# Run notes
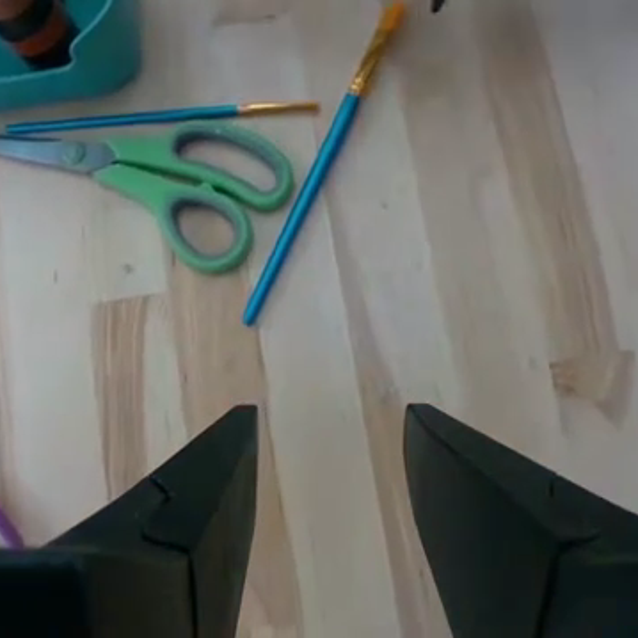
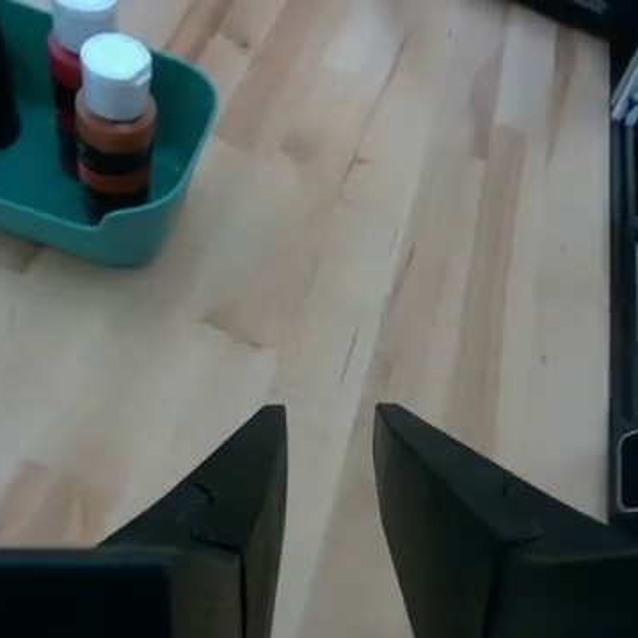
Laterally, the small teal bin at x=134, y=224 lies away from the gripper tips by 7.6 centimeters left.
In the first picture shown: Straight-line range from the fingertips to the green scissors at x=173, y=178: 22.2 centimeters.
